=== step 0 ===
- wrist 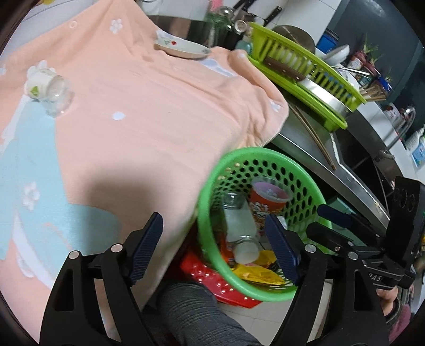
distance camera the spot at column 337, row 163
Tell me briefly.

Maybe 34.0 cm.

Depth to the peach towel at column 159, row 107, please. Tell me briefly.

The peach towel at column 159, row 107 sits about 23.1 cm away.

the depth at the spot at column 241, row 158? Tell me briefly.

The depth is 29.1 cm.

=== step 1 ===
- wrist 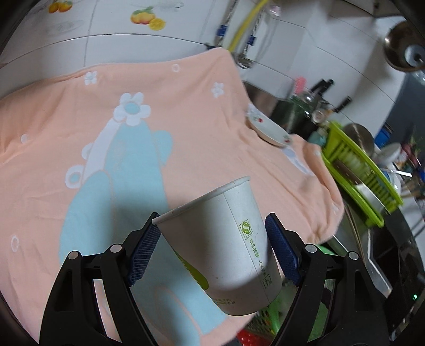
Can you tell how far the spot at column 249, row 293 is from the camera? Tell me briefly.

Close to 7.5 cm.

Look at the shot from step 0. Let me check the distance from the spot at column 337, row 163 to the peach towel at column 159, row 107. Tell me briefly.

~42.8 cm

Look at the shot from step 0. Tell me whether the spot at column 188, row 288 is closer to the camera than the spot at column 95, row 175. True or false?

False.

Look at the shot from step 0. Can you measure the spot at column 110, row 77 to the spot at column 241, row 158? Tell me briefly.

Close to 31.3 cm.

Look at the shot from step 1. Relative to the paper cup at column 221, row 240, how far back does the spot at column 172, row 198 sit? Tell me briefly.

Around 17.4 cm, I think.

